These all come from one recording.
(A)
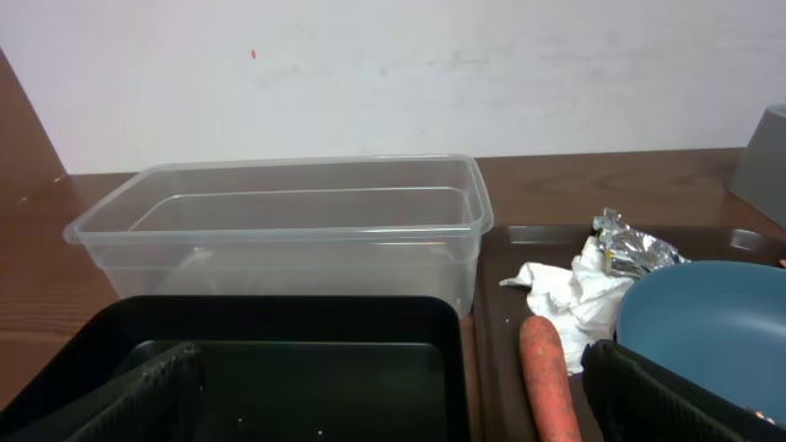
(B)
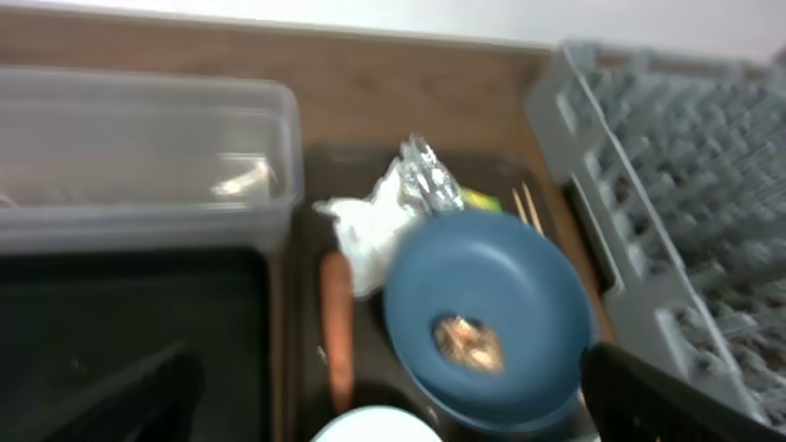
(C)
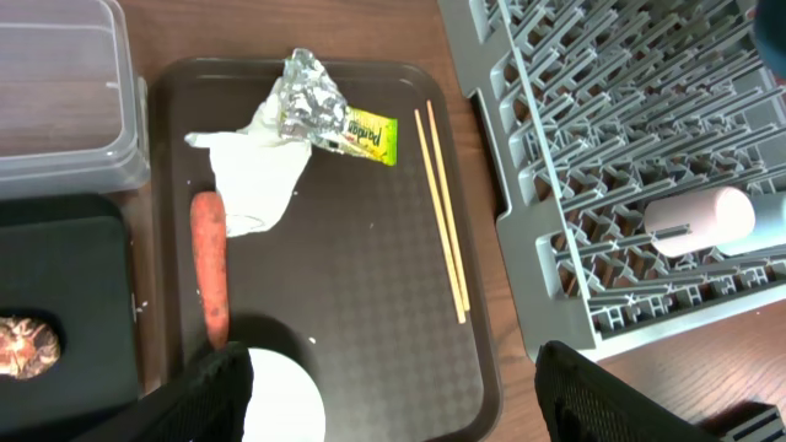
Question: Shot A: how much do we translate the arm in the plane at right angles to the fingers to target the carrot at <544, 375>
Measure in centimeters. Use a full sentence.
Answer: The in-plane displacement between the gripper axis and the carrot at <544, 375> amounts to 9.4 centimetres to the right and 12.4 centimetres down.

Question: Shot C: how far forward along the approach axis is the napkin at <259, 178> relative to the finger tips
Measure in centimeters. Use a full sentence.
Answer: Looking down the gripper's axis, the fingertips are behind the napkin at <259, 178> by 28.4 centimetres.

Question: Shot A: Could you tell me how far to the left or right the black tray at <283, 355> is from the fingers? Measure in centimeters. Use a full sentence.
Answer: Relative to the jaws, the side-to-side position of the black tray at <283, 355> is 8.6 centimetres to the left.

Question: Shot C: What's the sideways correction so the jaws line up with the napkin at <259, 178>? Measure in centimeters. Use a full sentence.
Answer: The horizontal offset in the image from the tool tip to the napkin at <259, 178> is 12.8 centimetres to the left.

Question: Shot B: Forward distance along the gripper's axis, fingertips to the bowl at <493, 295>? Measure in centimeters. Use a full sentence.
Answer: The fingertips would draw level with the bowl at <493, 295> after a forward move of 26.6 centimetres.

